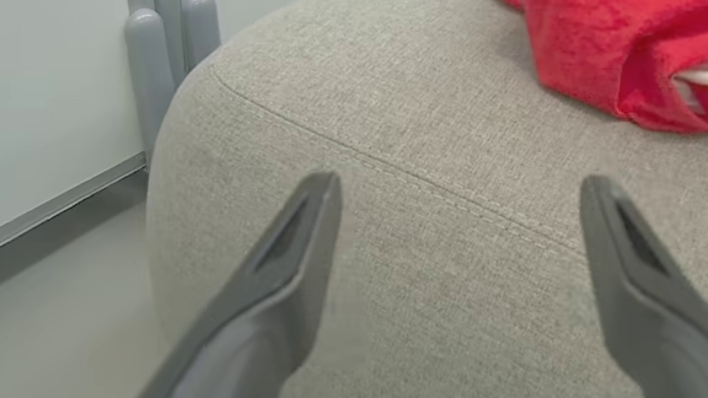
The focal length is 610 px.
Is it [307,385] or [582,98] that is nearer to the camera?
[582,98]

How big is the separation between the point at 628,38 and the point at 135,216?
601 millimetres

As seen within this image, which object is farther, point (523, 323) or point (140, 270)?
point (140, 270)

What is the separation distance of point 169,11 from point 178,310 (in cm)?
36.4

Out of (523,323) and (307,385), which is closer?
(523,323)

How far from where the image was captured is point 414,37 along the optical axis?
34.6 centimetres

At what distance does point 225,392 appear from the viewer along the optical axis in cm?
7.3

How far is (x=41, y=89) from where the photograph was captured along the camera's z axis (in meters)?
0.566

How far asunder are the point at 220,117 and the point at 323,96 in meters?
0.061

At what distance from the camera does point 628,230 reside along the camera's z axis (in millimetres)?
89

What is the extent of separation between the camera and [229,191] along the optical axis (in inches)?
13.23

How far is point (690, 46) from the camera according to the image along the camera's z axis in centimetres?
25.6

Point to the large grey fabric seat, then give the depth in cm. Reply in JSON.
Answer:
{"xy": [514, 327], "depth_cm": 26.0}

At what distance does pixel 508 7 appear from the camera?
0.374 meters

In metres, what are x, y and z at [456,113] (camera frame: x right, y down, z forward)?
(0.053, -0.044, 0.299)

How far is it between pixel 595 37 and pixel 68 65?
48.3cm

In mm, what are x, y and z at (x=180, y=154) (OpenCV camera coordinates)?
(-98, -27, 361)

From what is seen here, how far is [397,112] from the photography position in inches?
12.04
